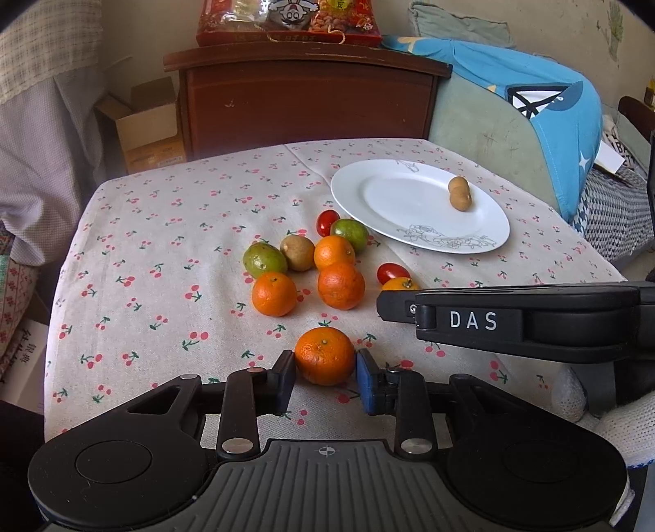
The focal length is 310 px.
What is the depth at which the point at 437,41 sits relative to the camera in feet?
1.444

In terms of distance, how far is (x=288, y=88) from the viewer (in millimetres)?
397

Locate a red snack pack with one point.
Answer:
(286,20)

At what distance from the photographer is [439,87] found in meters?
0.483

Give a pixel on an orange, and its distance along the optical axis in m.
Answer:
[325, 355], 0.142 m

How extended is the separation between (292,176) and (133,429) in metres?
0.340

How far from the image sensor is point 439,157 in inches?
18.51

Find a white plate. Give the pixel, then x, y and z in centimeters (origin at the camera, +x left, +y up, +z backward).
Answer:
(392,196), at (-7.2, 9.7, -32.8)

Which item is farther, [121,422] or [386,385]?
[386,385]

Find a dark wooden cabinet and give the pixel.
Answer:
(307, 94)

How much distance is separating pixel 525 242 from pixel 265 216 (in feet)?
0.943

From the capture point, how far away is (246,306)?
20.4 cm

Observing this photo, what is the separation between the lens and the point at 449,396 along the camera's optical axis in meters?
0.088

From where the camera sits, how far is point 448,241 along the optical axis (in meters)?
0.261

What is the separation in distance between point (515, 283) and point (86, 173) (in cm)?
64.3

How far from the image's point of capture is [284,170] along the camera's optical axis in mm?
367

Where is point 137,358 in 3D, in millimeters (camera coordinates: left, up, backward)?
(120, -47, -162)

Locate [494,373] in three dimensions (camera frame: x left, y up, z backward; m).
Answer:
(-0.107, -0.058, -0.171)

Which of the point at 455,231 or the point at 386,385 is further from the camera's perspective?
the point at 455,231

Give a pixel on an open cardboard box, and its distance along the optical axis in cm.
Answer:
[143, 122], 43.3 cm

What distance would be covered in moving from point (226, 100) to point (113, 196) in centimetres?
21.4

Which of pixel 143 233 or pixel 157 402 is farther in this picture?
pixel 143 233
